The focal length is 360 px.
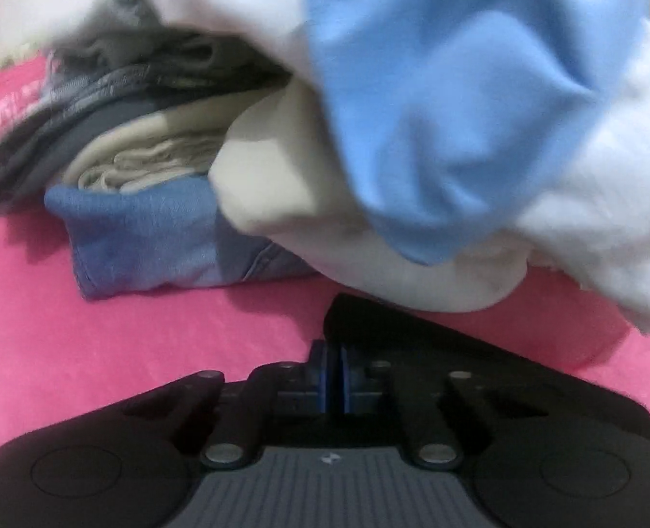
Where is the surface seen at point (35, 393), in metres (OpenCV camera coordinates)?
(-0.136, 0.060, 0.121)

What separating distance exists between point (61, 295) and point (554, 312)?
0.268 m

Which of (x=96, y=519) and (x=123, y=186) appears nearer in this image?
(x=96, y=519)

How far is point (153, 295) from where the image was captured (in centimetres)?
16.4

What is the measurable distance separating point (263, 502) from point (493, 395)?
2.21 inches

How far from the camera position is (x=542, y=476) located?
4.3cm

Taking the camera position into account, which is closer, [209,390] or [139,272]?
[209,390]

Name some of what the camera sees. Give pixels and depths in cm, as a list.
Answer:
- black cloth (421, 342): 13.1 cm
- pink bedspread (82, 342): 14.2 cm

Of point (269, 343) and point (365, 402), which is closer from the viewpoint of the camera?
point (365, 402)

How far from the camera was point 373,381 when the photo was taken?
0.093 m

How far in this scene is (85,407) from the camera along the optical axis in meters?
0.123

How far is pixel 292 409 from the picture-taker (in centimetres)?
8.6

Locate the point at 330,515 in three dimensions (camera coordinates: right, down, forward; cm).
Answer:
(0.1, 3.5, 4.2)

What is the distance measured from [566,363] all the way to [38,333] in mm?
269

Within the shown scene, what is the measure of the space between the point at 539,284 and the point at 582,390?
0.129m

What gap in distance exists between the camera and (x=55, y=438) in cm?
4.8

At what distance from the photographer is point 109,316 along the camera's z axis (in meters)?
0.153

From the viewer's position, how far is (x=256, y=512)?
0.137 feet
